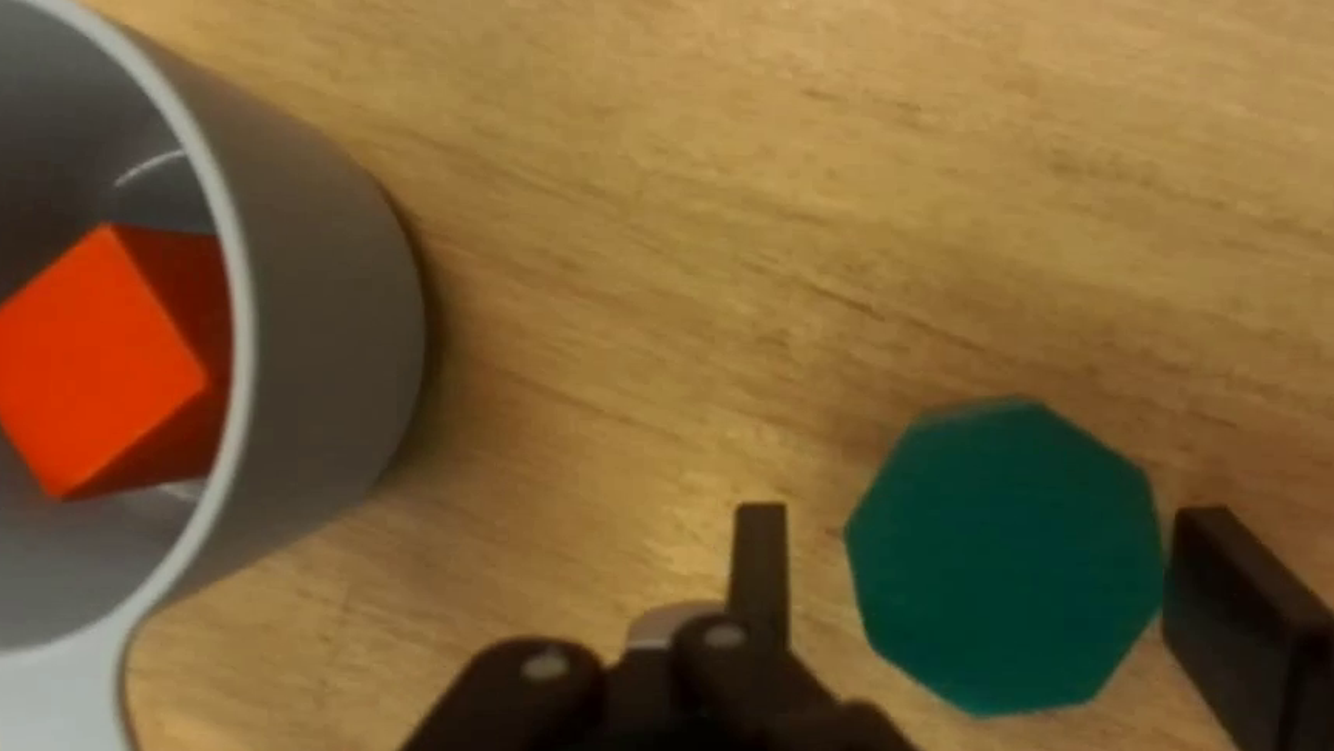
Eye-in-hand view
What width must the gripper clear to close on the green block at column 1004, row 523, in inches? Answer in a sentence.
Edge to edge, the green block at column 1004, row 523 spans 1.4 inches.
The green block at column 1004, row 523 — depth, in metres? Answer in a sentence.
Relative to the camera, the green block at column 1004, row 523 sits at a depth of 0.136 metres.
